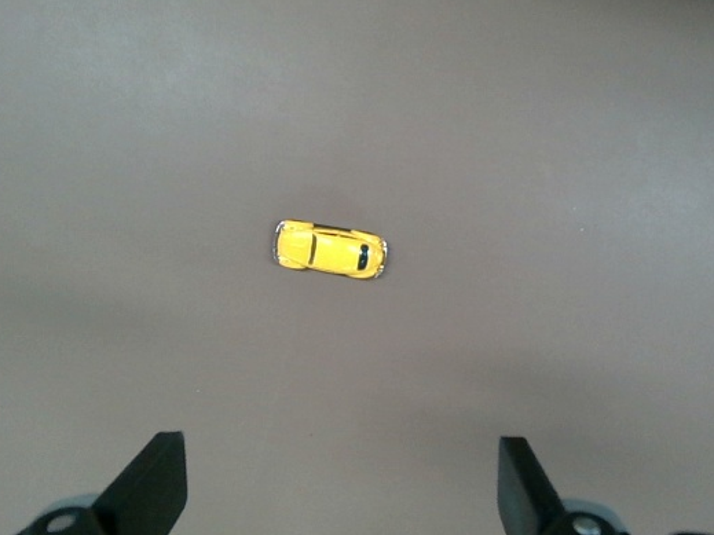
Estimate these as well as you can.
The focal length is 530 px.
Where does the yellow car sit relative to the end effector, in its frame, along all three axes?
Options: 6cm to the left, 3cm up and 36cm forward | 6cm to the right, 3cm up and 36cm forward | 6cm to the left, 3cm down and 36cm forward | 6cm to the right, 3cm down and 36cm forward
6cm to the left, 3cm up and 36cm forward
